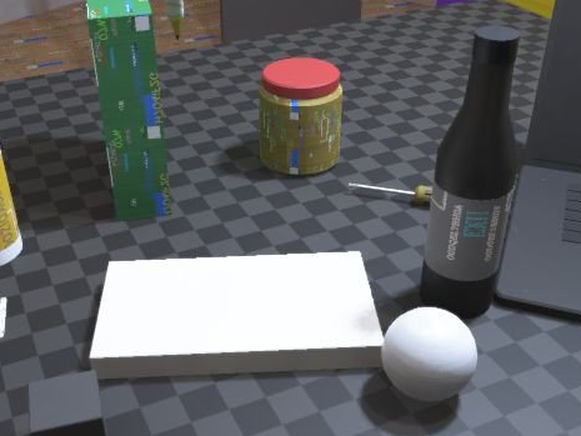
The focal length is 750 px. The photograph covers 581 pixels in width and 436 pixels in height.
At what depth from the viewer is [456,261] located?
1.964ft

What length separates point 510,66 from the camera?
530 mm

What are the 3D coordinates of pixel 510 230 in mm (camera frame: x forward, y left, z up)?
(719, -206, -12)

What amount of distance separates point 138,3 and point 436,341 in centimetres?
39.7

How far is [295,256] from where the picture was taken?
26.04 inches

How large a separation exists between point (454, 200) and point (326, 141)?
26.1 centimetres

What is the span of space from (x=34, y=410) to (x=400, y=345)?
249 millimetres

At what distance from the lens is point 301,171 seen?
2.686 ft

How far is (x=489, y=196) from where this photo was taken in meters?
0.56

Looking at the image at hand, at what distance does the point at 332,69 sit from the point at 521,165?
0.23m

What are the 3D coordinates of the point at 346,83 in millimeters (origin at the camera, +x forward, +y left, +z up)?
(1049, -77, 186)

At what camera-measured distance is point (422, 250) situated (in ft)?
2.33

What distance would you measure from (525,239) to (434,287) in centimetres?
13.4

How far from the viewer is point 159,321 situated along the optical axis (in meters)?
0.59

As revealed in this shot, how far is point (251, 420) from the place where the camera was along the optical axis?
1.747 ft

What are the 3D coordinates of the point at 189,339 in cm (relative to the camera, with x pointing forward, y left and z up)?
(56.9, 7.7, -9.3)

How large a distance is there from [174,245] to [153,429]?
0.23 meters

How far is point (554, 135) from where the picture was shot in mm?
810
